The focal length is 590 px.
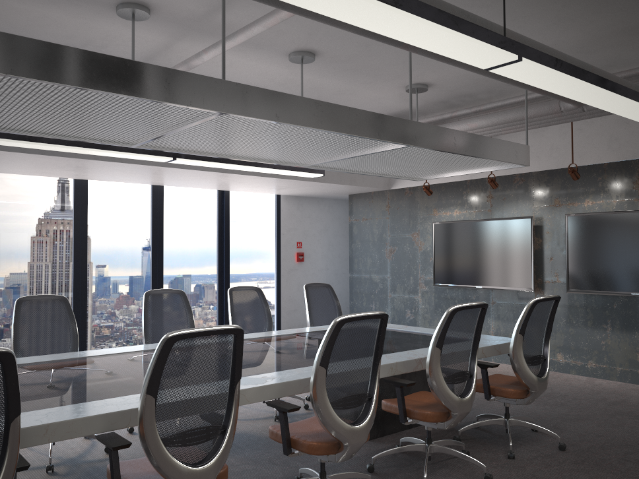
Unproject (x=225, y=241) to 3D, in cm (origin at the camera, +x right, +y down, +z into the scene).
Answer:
(-156, 3, 969)

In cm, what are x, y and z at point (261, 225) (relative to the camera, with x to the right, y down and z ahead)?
(-100, -24, 1017)

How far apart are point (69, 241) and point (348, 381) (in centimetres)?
616

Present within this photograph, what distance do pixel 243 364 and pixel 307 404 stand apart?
6.26 ft

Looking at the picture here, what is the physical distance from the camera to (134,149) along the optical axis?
18.7 ft

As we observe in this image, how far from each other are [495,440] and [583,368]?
3.00 meters

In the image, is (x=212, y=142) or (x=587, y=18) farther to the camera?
(x=587, y=18)

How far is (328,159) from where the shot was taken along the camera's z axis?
514cm

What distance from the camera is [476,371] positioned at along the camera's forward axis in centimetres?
392

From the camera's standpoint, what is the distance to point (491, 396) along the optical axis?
4502mm

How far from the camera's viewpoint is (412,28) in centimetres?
254

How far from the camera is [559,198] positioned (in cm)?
730

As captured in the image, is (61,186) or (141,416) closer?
(141,416)

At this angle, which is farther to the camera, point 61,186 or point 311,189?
point 311,189

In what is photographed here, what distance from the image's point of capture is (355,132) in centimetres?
405

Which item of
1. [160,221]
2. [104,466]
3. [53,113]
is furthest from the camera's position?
[160,221]

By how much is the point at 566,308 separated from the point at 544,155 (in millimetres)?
1949

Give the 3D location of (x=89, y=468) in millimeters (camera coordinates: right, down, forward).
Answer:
(-1597, 1588, 4071)

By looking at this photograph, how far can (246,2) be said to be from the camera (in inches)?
171

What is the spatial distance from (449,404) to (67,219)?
20.9ft

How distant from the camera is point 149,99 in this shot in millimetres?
3091

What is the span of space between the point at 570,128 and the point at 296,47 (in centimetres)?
383

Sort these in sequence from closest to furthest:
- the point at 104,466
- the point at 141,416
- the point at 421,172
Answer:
the point at 141,416 → the point at 104,466 → the point at 421,172
